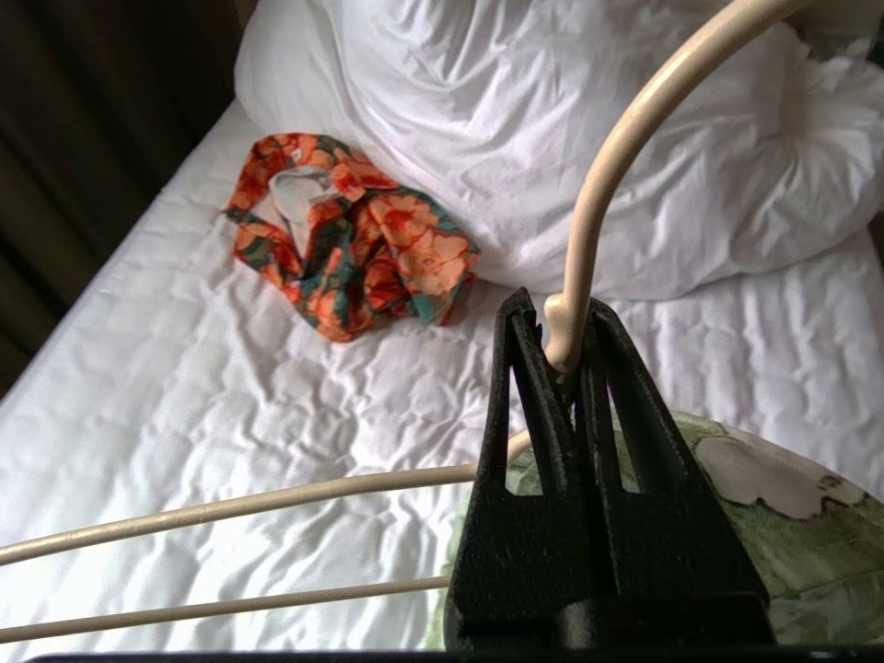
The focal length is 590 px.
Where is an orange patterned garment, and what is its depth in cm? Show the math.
Location: (351, 240)
Endpoints: (299, 312), (385, 175)
Apparent size = √((385 − 299)² + (312 − 175)²) = 162 px
True size ≈ 22.7 cm
Depth = focal length × true size ÷ apparent size = 590 × 22.7 ÷ 162 = 82.7 cm
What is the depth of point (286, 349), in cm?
79.2
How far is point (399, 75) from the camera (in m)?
0.77
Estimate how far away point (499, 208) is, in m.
0.78
